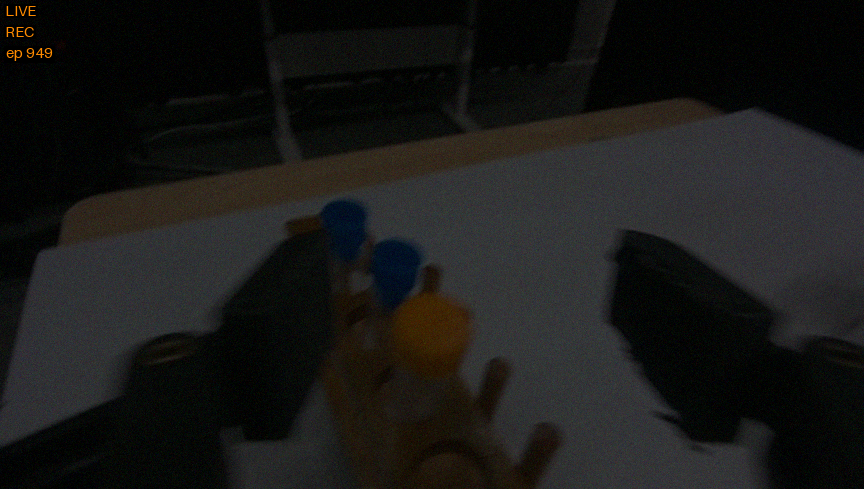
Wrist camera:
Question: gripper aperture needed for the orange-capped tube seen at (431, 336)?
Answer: 17 millimeters

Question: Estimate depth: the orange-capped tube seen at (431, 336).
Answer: 114 millimeters

